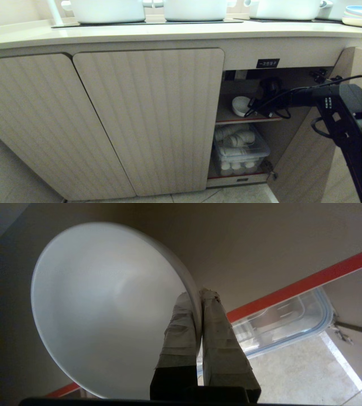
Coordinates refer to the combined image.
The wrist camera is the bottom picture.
Input: Is the surface at (x=35, y=258) in front of the surface at (x=54, y=345), as seen from the camera? (Y/N)
Output: N
Input: How much more remote from the camera is the surface at (x=6, y=337) than the surface at (x=141, y=303) in cm? Digits only.
Output: 13.7
Input: If you measured straight from the small glossy white round bowl at (x=107, y=310) to the surface at (x=147, y=318) with a ruler, what would you get in cm? Digits only.
Output: 3.8
Input: What's the range from the camera to the small glossy white round bowl at (x=107, y=310) in cm? Digits only.
Output: 16.6
